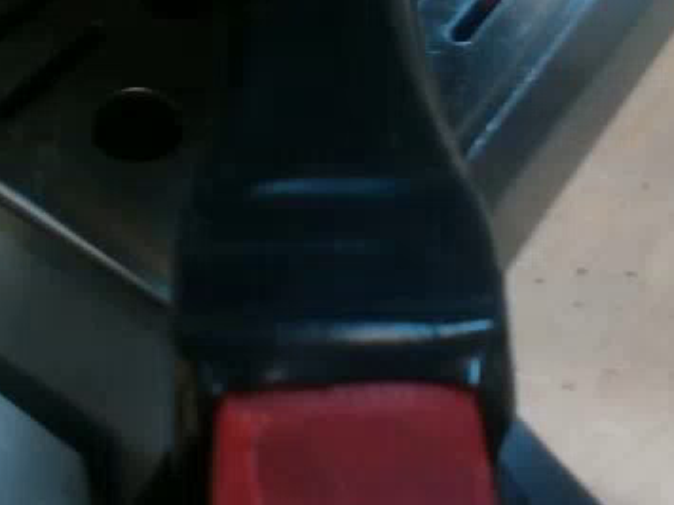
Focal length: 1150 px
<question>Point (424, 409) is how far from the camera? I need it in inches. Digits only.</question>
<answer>3</answer>
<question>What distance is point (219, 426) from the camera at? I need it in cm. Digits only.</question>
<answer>9</answer>
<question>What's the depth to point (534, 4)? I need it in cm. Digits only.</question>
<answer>27</answer>
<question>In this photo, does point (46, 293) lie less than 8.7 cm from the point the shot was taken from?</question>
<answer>no</answer>
